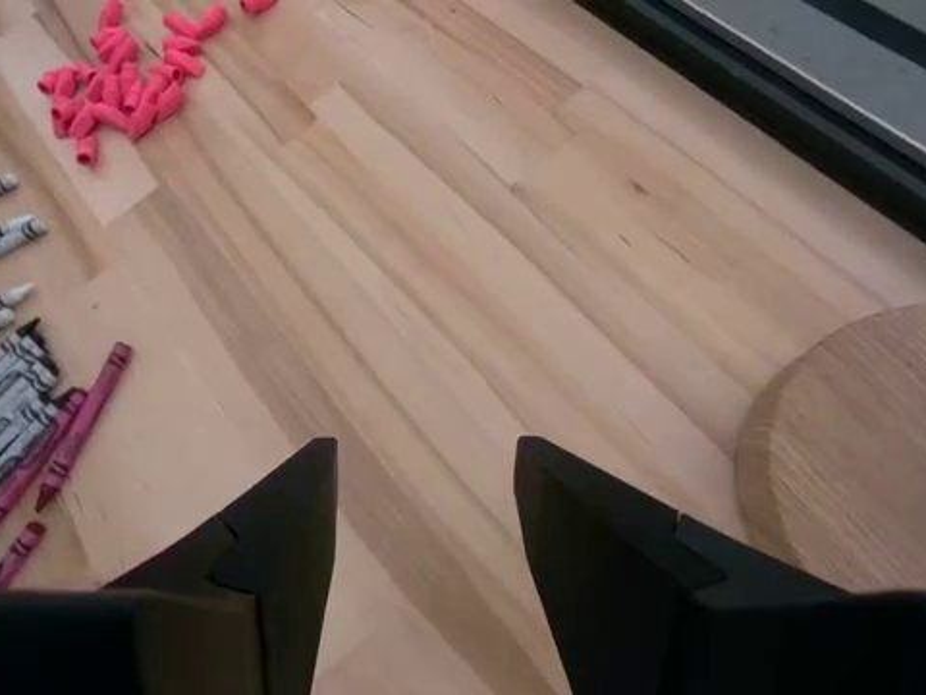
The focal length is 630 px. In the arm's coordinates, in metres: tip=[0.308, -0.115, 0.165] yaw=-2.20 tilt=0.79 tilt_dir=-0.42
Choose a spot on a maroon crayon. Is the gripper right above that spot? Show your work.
Maroon crayon: at (72, 444)
Spot straight below the gripper: (485, 556)
Gap right in the image ~ -0.200 m
Gap up in the image ~ 0.056 m
Image right, in the arm's axes = (cos(yaw), sin(yaw)) = (cos(-2.20), sin(-2.20)) = (-0.589, -0.808)
Image up, in the arm's axes = (-sin(yaw), cos(yaw)) = (0.808, -0.589)
Move = gap right * image right + gap up * image up = -0.200 * (-0.589, -0.808) + 0.056 * (0.808, -0.589) = (0.163, 0.129) m
Goal = tip + move = (0.308, -0.115) + (0.163, 0.129) = (0.471, 0.014) m
Distance to move = sqrt(0.163**2 + 0.129**2) = 0.208 m
Lined up (within 0.02 m)? 0.208 >= 0.02, so no
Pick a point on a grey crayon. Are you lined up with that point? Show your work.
Grey crayon: at (2, 184)
Spot straight below the gripper: (485, 556)
Gap right in the image ~ -0.280 m
Gap up in the image ~ 0.225 m
Image right, in the arm's axes = (cos(yaw), sin(yaw)) = (cos(-2.20), sin(-2.20)) = (-0.589, -0.808)
Image up, in the arm's axes = (-sin(yaw), cos(yaw)) = (0.808, -0.589)
Move = gap right * image right + gap up * image up = -0.280 * (-0.589, -0.808) + 0.225 * (0.808, -0.589) = (0.347, 0.094) m
Goal = tip + move = (0.308, -0.115) + (0.347, 0.094) = (0.655, -0.021) m
Distance to move = sqrt(0.347**2 + 0.094**2) = 0.360 m
Lined up (within 0.02 m)? 0.360 >= 0.02, so no
